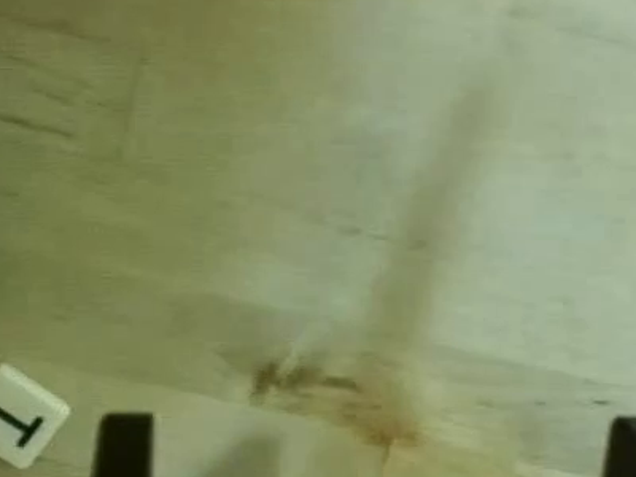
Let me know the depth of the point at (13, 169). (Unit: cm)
The depth is 23.6 cm.
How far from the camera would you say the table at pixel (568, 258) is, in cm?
Approximately 25.9 cm.
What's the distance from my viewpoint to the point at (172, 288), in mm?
It's about 248 mm away.
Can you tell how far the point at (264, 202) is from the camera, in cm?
That's 24.6 cm.
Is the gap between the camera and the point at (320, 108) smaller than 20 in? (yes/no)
Yes.
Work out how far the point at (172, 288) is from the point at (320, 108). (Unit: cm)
Approximately 4.8 cm.
